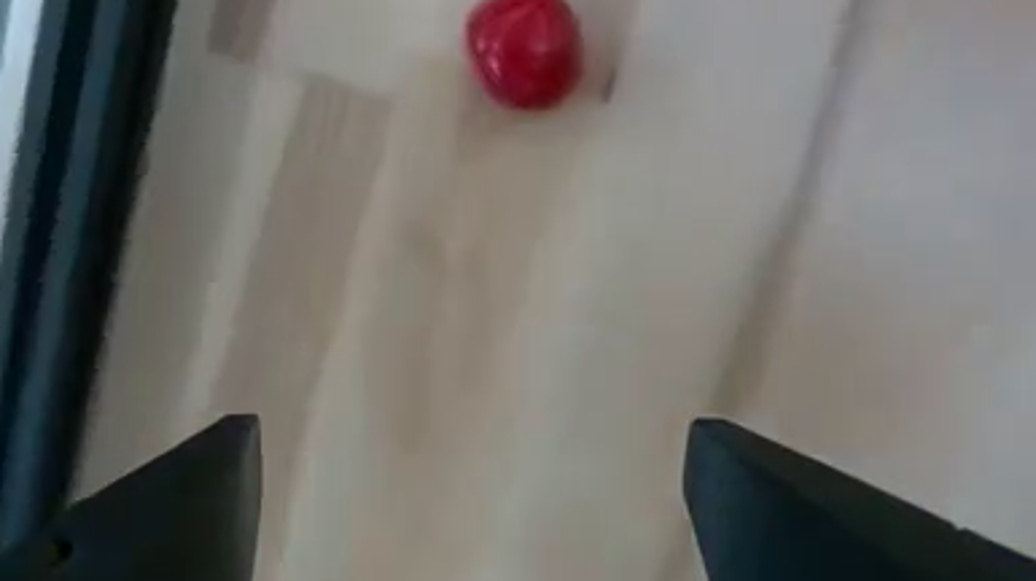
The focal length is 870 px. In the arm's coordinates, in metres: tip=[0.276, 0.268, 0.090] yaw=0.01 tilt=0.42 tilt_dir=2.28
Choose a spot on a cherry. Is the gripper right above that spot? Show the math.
Cherry: pixel (523, 49)
Going straight down, the gripper lands at: (547, 381)
Gap right in the picture ≈ -0.002 m
Gap up in the picture ≈ 0.064 m
Picture right, in the arm's axes = (cos(yaw), sin(yaw)) = (cos(0.01), sin(0.01)) = (1.000, 0.010)
Picture up, in the arm's axes = (-sin(yaw), cos(yaw)) = (-0.010, 1.000)
Move = gap right · picture right + gap up · picture up = -0.002 · (1.000, 0.010) + 0.064 · (-0.010, 1.000) = (-0.003, 0.064) m
New position = tip + move = (0.276, 0.268) + (-0.003, 0.064) = (0.273, 0.332) m
Distance to move = √((-0.003)² + 0.064²) = 0.064 m
Lined up (within 0.02 m)? 0.064 ≥ 0.02, so no
